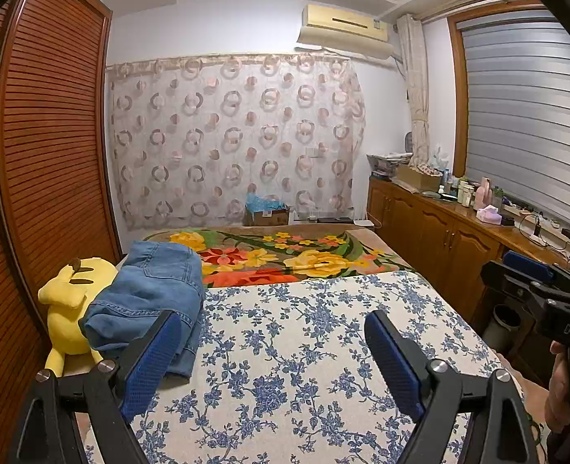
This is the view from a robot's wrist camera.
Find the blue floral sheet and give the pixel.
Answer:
298,366
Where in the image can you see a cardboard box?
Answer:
268,216
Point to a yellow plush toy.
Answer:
69,304
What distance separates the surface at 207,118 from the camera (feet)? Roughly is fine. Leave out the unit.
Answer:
6
